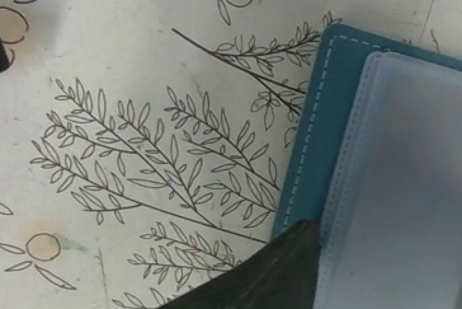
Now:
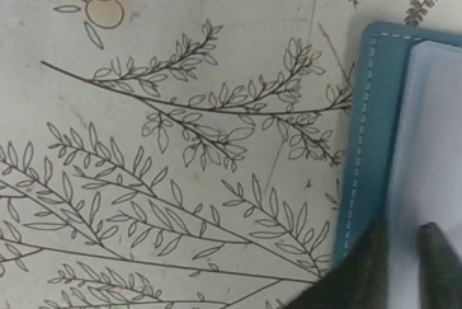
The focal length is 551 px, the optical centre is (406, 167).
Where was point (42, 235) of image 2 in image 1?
[143, 192]
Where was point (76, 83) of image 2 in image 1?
[200, 53]
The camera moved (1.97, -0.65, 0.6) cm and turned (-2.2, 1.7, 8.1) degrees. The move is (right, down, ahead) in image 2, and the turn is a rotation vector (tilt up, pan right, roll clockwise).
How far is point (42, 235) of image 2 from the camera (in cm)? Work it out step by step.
Match in image 1: (143, 192)
Lens distortion: too large to triangulate
Depth ≈ 14.2 cm
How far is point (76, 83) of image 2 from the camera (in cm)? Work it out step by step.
Match in image 1: (200, 53)
Lens distortion: small
Without the rotation = (200, 53) rotated by (2.2, -1.7, -8.1) degrees = (164, 61)
Shift in x = 164 - 76 = 88 px
Pixels from centre = 164 - 406 = -242 px
Depth = (focal length · move right - pixels from centre · move ahead) / shift = (551 · 1.97 - (-242) · 0.6) / 88 = (1085.47 - (-145.2)) / 88 = 1230.67 / 88 = 14.0 cm
